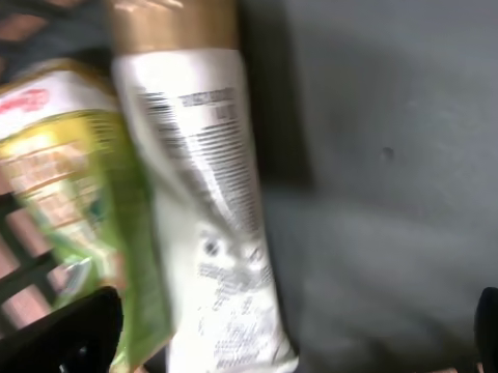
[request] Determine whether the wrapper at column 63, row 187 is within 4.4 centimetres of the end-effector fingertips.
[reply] No
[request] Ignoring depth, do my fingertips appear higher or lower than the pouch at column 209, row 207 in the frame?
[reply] Lower
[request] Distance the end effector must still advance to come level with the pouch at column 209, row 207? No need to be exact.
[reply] 5 centimetres
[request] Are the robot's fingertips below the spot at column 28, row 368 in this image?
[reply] No
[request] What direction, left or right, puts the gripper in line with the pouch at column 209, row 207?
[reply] Left
